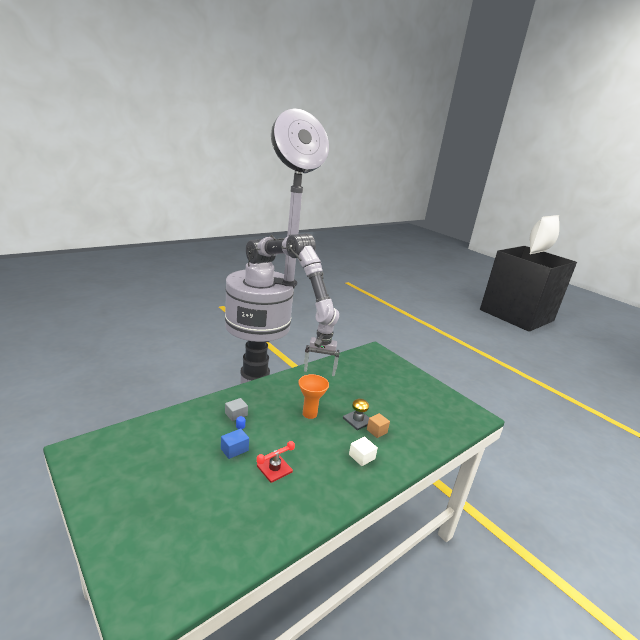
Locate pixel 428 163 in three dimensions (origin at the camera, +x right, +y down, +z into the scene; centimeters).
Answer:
(221.0, -318.7, 882.2)

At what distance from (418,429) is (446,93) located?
27.516ft

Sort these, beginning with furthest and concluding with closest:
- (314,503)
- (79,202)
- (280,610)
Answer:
(79,202)
(280,610)
(314,503)

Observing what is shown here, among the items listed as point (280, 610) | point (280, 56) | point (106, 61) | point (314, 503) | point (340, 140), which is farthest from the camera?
point (340, 140)

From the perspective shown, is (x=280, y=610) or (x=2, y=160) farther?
(x=2, y=160)

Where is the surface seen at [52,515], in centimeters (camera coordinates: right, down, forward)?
(-127.4, 93.1, 206.3)

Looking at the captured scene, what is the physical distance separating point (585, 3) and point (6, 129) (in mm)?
7099

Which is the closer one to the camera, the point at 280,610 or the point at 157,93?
the point at 280,610

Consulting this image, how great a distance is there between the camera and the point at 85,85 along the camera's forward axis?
4756mm

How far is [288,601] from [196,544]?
87.8cm

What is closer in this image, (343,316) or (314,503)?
(314,503)

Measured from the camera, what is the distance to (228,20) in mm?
5393

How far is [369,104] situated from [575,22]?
118.10 inches

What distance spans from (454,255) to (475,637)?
6020 mm

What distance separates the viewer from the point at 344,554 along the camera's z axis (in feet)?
6.740

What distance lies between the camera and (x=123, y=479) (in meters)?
1.364

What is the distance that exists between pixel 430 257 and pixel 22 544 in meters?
6.111

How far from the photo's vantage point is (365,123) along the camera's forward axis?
24.258 ft

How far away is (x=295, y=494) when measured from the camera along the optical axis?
138.9cm

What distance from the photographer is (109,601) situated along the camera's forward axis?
1.038m

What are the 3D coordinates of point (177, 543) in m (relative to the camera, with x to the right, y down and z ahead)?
(-0.392, 0.615, 1.191)

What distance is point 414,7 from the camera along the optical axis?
7.057m

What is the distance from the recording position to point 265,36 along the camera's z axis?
5755 millimetres
